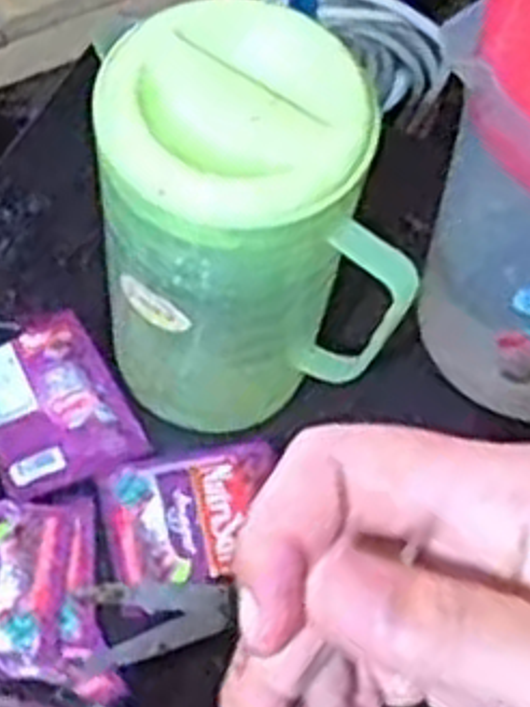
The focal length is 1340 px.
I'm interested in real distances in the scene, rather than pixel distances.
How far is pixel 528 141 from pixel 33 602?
293 millimetres

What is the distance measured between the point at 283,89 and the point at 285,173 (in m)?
0.039

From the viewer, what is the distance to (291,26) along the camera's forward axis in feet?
1.746

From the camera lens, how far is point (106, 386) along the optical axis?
665 mm

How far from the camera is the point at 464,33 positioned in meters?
0.524

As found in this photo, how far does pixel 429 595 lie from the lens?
0.243 meters

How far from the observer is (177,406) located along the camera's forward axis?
654 mm

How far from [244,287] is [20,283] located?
184 mm

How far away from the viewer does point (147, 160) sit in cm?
50.0

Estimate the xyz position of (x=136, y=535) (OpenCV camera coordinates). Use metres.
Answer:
(-0.060, 0.084, 0.632)

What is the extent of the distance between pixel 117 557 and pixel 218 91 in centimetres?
22.8

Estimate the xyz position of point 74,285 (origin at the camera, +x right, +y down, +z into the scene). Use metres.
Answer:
(-0.097, -0.035, 0.680)

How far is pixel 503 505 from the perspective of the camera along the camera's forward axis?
26.0cm

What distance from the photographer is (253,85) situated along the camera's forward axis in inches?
20.51

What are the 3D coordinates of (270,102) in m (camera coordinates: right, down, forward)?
(0.002, -0.097, 0.517)

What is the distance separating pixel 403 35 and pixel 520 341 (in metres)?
0.427

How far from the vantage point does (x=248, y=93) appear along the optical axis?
519 millimetres
